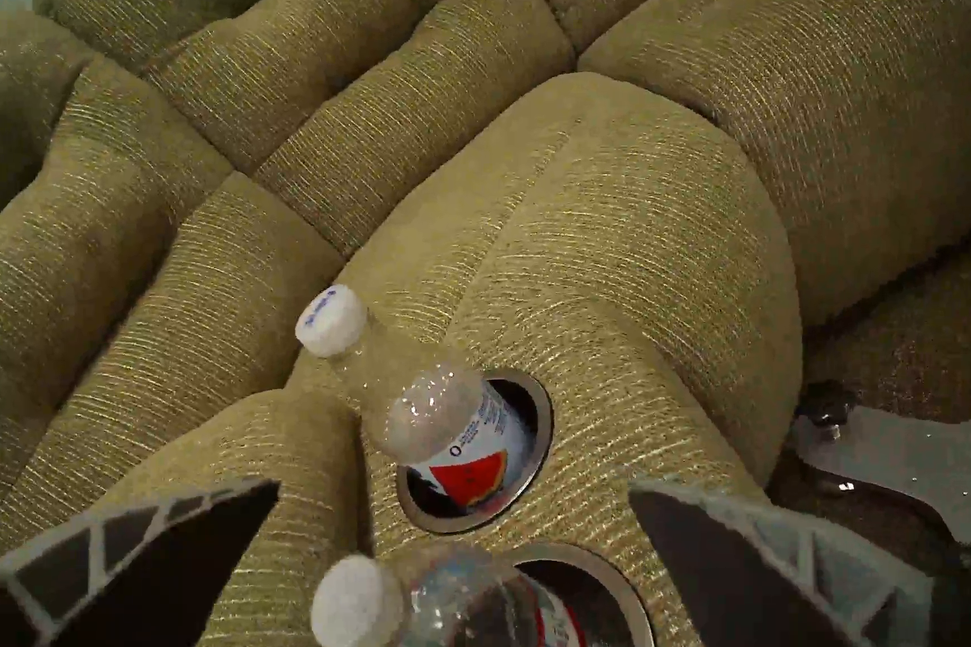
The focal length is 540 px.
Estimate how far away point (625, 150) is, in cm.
57.1
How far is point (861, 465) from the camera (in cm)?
58.7
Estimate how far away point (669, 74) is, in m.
0.654
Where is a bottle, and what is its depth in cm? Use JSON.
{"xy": [429, 406], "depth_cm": 27.1}
